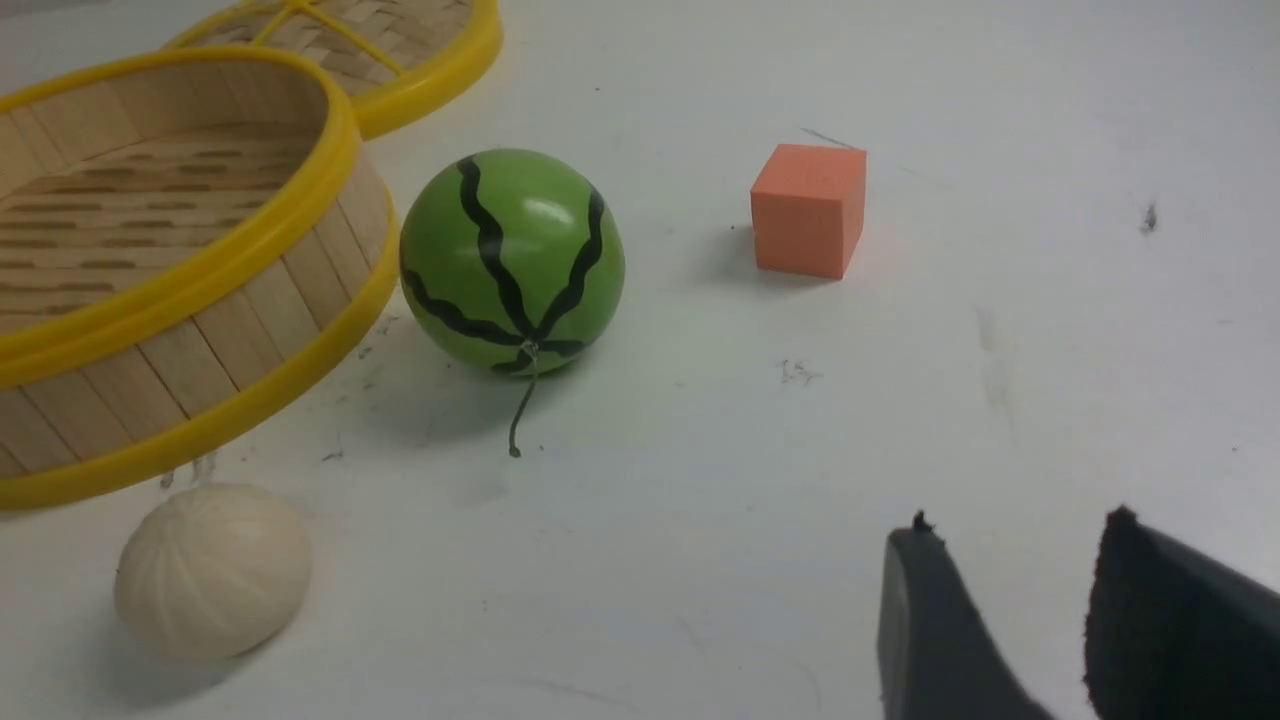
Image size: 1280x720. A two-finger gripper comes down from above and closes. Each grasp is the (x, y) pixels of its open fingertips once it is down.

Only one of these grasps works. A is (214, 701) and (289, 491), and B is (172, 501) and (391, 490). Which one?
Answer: A

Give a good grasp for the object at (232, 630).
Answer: [[118, 685], [338, 506]]

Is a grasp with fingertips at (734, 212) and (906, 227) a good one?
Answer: Yes

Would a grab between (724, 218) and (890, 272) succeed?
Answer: Yes

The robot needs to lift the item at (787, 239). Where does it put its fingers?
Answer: [[742, 222], [887, 238]]

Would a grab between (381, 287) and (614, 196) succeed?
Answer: Yes

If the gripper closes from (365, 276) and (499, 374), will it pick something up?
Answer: No

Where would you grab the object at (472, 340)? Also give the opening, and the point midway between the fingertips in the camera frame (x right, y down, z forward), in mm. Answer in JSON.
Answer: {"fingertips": [[388, 266], [638, 256]], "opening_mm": 89, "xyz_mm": [-50, -39, 305]}

